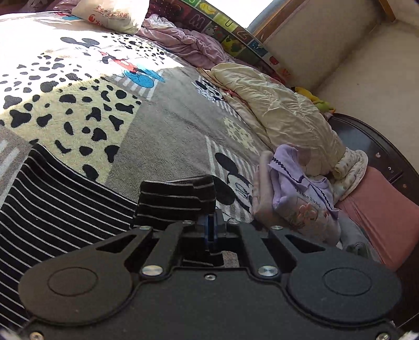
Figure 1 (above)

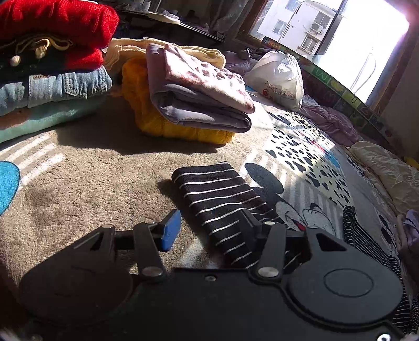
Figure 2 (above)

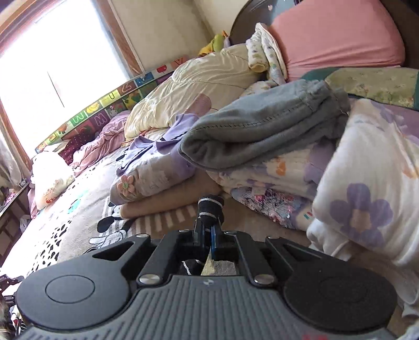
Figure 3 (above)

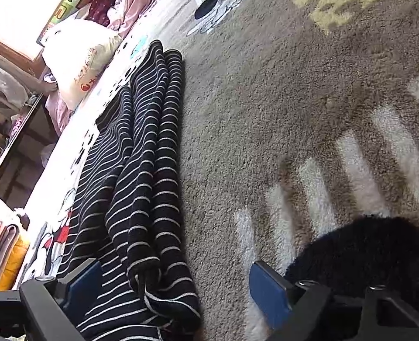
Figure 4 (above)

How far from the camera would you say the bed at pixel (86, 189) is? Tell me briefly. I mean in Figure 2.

The bed at pixel (86, 189) sits about 16.2 cm away.

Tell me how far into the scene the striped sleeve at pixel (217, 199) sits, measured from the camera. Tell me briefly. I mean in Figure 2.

It's about 21.1 cm away.

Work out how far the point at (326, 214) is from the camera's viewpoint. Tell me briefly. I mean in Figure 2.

About 31.9 cm.

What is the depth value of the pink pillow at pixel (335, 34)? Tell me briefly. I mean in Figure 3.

Looks like 36.8 cm.

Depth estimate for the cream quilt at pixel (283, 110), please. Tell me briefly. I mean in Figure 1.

77.1 cm from the camera.

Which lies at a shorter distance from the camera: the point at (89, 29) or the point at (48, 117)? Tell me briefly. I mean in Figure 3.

The point at (89, 29).

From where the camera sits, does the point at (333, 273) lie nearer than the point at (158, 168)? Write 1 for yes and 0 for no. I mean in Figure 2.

1

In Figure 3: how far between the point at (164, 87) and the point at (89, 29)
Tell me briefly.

Straight line: 133.0 cm.

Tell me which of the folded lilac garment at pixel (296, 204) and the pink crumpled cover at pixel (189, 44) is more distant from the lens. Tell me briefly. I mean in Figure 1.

The more distant is the pink crumpled cover.

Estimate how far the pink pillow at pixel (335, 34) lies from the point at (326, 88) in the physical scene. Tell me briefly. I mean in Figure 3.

The distance is about 45.7 cm.

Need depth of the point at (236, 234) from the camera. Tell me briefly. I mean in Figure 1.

About 9.6 cm.

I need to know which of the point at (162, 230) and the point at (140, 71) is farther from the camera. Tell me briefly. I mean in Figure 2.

That's the point at (140, 71).

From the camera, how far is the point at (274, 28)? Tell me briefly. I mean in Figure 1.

123.7 cm or so.

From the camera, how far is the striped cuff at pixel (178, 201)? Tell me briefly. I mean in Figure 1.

It's about 13.8 cm away.

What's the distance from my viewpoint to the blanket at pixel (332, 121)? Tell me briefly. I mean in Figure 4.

It's roughly 15.8 cm from the lens.

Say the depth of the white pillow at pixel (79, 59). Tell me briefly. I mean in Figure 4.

The white pillow at pixel (79, 59) sits about 121.0 cm away.

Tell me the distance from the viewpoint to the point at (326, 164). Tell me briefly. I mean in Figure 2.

57.2 cm, roughly.

